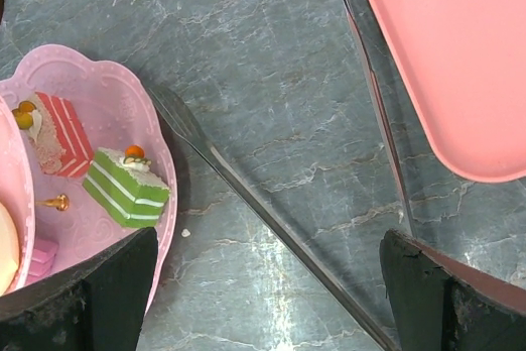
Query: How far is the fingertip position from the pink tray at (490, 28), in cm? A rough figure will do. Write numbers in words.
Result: nineteen centimetres
